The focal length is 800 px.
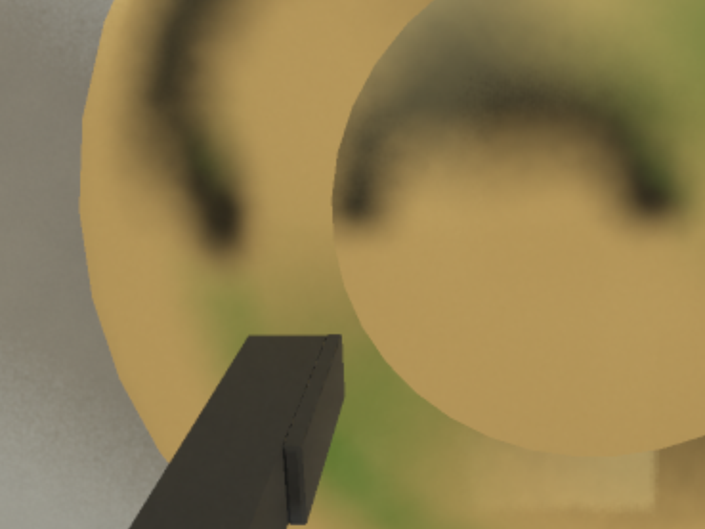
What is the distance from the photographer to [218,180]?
0.483 ft

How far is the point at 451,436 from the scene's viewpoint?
0.558 ft

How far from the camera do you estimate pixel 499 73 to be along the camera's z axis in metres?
0.142

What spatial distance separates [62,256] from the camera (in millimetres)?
171

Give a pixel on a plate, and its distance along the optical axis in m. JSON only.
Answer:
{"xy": [595, 151], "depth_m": 0.145}

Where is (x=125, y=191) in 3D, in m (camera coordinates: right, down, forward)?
(-0.039, -0.013, 0.143)

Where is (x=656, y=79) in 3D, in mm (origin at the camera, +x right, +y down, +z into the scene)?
(56, -34, 139)

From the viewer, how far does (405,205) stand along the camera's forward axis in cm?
15.4

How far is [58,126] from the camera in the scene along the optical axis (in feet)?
0.527

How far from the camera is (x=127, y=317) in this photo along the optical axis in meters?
0.150

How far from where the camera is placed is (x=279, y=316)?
160 millimetres
